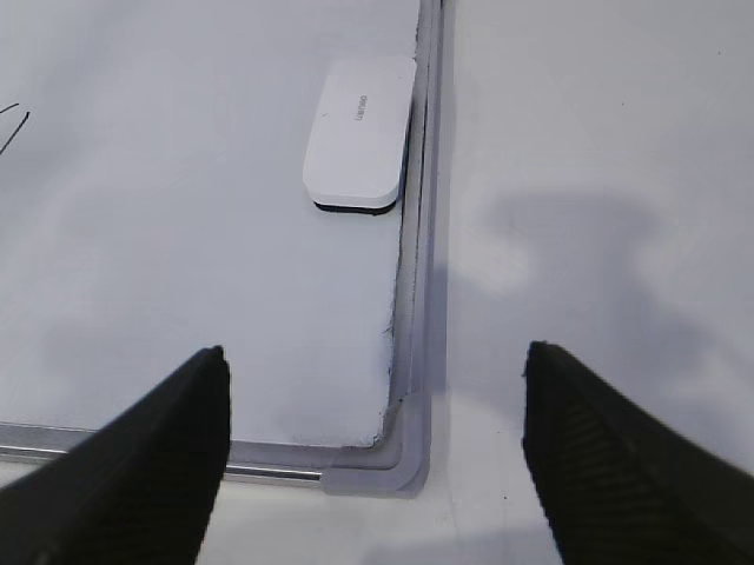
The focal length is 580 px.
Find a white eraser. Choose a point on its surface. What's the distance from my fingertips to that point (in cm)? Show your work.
Where the fingertips would meet: pixel (374, 382), depth ≈ 12.1 cm
White eraser: pixel (357, 140), depth ≈ 36.7 cm
Ahead = object depth − fingertip depth = 36.7 − 12.1 = 24.6 cm
Right of the fingertips ≈ -1.3 cm
Down from the fingertips ≈ -10.2 cm
Total distance = √(ahead² + right² + down²) = √(24.6² + (-1.3)² + (-10.2)²) = 26.7 cm
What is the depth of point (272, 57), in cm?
45.9
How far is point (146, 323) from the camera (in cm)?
33.1
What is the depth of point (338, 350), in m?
0.314
